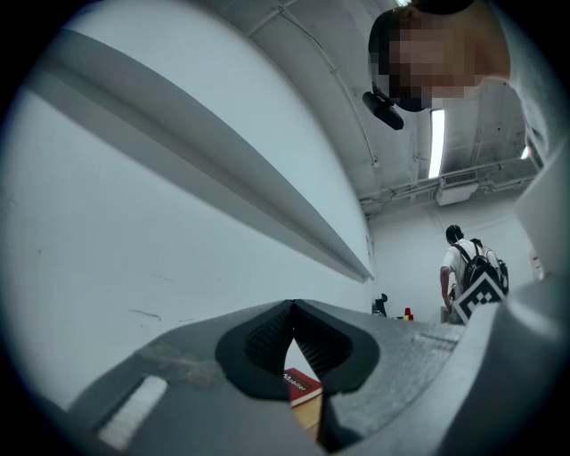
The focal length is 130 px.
Prompt: In three-dimensional space, how far apart are the spot at pixel x=383, y=299 and the spot at pixel x=183, y=126? (Unit: inches) Leave out the unit.
Response: 124.3

Prompt: what is distance of the spot at pixel x=383, y=299 to the camera
(Unit: inches) Leave out the unit.
Response: 80.3

Prompt: Could you work out the distance between the spot at pixel x=369, y=235 and the spot at pixel x=382, y=244? (Unit: inches) Leave out the unit.
Response: 17.1

Prompt: Please give distance of the spot at pixel x=284, y=317 from the spot at pixel x=304, y=280. (Unit: inches) Leave out the unit.
Response: 25.3

Prompt: Which one's nearer, the spot at pixel x=284, y=317 or the spot at pixel x=304, y=280?
Response: spot at pixel x=284, y=317

Prompt: What's the difference between how far the spot at pixel x=315, y=225 is and how far the spot at pixel x=183, y=126 is from the camera? (Unit: inches) Leave out the unit.
Response: 18.3

Prompt: Range to the spot at pixel x=369, y=235? (Unit: inches) Leave out the unit.
Response: 104.2

